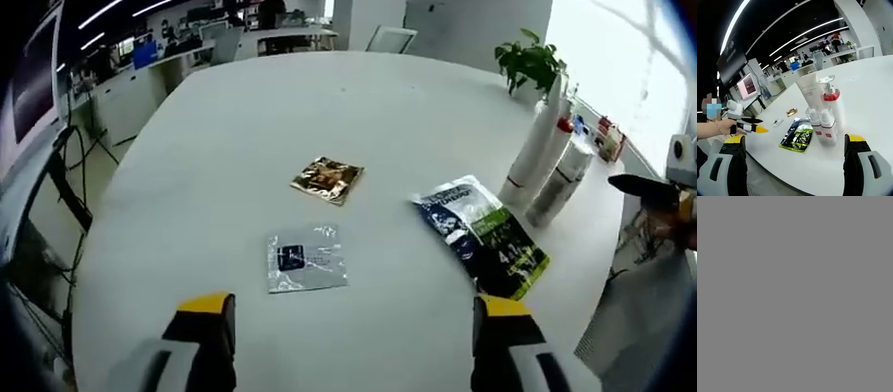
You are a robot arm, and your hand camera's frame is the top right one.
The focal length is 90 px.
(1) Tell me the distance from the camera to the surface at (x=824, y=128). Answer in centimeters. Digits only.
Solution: 18.1
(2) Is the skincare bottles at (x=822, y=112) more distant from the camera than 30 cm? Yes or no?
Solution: No
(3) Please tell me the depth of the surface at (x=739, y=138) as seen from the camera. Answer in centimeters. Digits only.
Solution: 8.4
